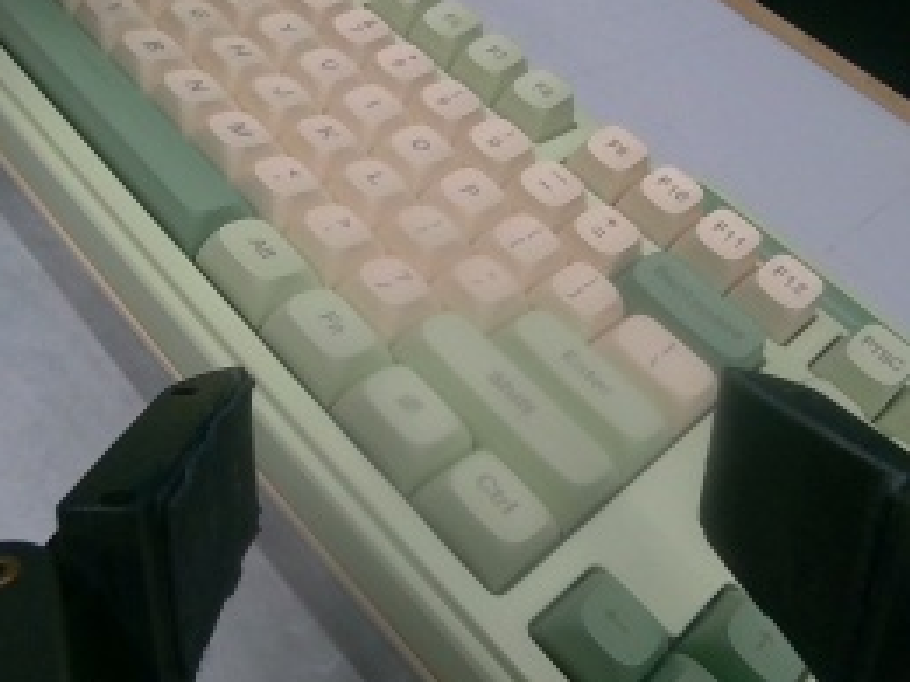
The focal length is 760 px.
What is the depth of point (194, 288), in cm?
15.7
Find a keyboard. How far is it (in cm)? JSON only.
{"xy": [355, 208], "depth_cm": 17.7}
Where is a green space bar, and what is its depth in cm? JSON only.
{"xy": [169, 173], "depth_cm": 16.5}
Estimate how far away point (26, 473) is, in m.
0.14
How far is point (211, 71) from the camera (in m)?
0.20
